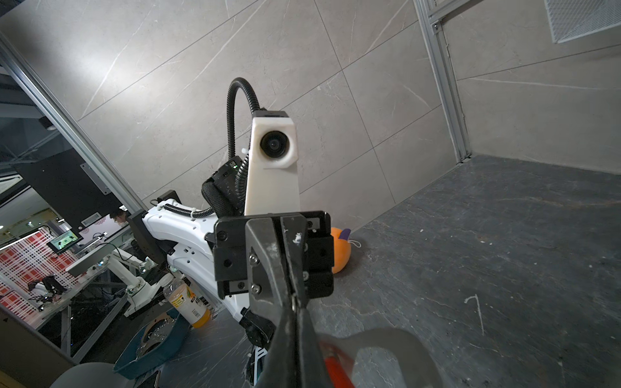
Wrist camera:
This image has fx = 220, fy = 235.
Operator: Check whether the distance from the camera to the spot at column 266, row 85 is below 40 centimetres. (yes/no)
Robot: no
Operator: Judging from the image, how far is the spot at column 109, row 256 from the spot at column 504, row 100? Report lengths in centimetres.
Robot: 167.0
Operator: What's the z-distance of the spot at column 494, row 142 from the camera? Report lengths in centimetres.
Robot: 66.7
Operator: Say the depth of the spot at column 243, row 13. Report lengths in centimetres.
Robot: 59.6
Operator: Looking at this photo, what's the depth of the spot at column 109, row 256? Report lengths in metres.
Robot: 1.096
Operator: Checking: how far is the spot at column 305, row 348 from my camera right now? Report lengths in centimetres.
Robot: 6.9
